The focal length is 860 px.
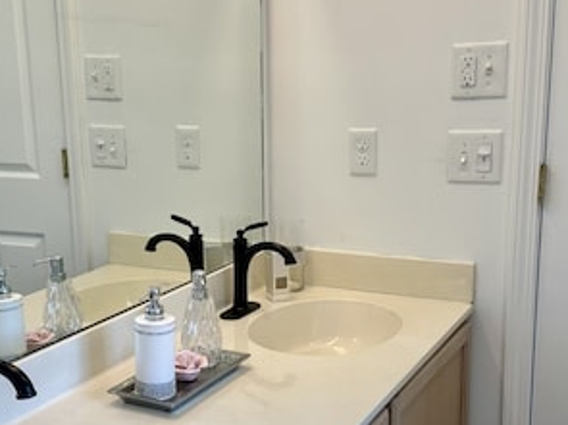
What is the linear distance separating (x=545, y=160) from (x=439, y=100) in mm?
288

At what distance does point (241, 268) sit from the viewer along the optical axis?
216 cm

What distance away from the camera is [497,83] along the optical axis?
2064 mm

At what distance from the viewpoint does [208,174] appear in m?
2.21

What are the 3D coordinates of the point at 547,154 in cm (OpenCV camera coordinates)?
(61, -13, 205)

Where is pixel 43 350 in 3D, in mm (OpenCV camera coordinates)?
(-443, 255, 1545)

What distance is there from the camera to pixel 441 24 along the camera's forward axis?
2.11 meters

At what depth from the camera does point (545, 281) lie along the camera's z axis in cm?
211

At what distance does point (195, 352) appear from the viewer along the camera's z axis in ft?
5.59

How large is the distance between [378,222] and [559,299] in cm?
48

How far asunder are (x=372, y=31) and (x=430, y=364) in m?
0.84

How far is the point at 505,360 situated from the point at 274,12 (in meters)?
1.08

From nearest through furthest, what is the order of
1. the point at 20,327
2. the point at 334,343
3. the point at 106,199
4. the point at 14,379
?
the point at 14,379 → the point at 20,327 → the point at 106,199 → the point at 334,343

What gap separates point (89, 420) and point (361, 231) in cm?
103

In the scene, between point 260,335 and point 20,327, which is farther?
point 260,335

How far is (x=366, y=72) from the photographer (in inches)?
86.9

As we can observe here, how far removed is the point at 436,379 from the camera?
76.9 inches

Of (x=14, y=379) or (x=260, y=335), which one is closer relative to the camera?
(x=14, y=379)

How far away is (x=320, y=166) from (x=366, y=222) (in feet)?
0.64

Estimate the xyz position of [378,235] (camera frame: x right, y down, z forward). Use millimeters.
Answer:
(246, 62, 2271)

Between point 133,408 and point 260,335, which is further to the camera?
point 260,335

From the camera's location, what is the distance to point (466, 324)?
2170mm

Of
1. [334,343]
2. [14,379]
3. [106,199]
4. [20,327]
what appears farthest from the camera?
[334,343]
